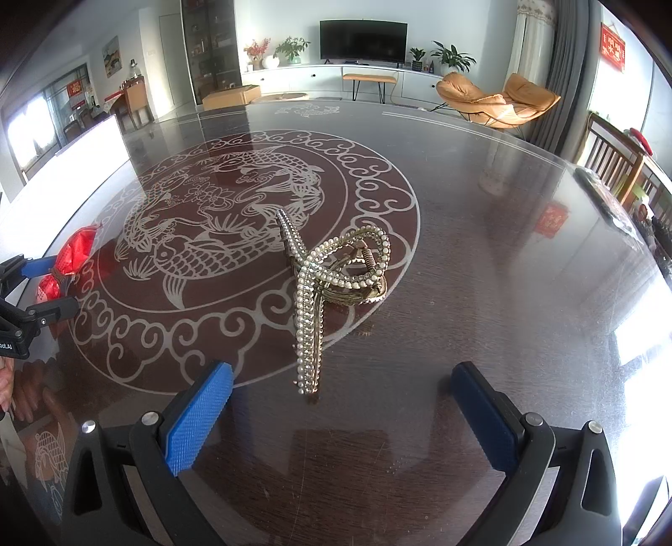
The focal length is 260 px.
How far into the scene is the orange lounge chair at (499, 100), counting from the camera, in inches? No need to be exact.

The depth is 42 inches.

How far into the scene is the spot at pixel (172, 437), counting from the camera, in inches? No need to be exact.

The depth is 2 inches.

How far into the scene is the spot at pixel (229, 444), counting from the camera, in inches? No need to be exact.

The depth is 4 inches.

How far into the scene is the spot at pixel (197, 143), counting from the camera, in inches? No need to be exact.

The depth is 12 inches.

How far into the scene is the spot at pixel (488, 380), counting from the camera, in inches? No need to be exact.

The depth is 4 inches.

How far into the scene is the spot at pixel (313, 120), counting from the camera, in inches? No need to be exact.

The depth is 13 inches.

